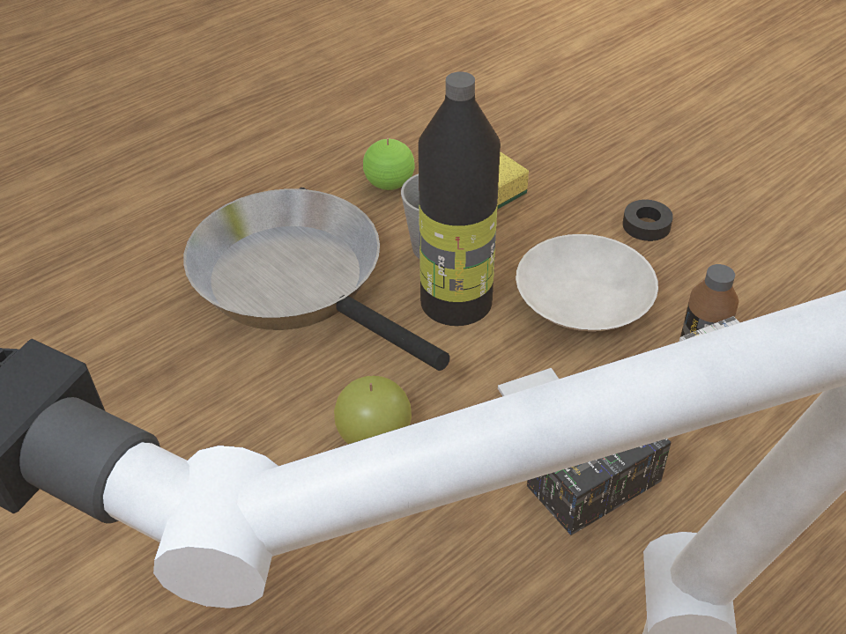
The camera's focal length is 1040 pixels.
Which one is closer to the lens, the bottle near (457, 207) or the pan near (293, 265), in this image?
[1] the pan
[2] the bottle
2
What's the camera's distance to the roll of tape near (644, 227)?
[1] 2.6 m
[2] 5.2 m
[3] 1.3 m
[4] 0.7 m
3
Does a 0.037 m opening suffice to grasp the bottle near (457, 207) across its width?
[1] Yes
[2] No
2
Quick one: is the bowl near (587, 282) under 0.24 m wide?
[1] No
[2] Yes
2
